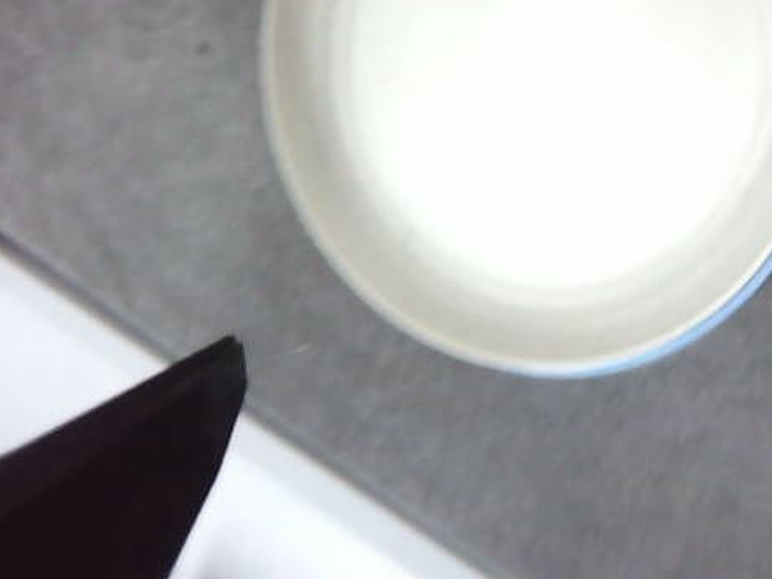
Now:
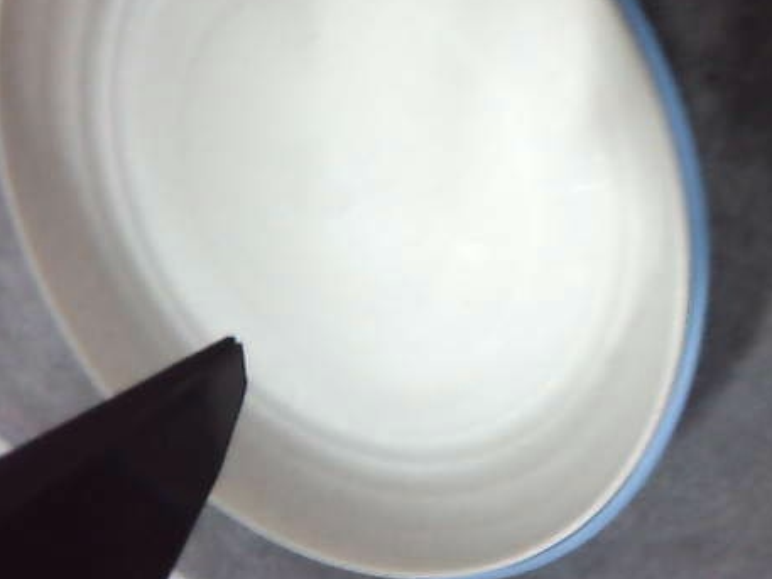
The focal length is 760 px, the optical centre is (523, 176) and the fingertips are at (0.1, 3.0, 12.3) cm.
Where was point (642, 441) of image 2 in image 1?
[764, 254]
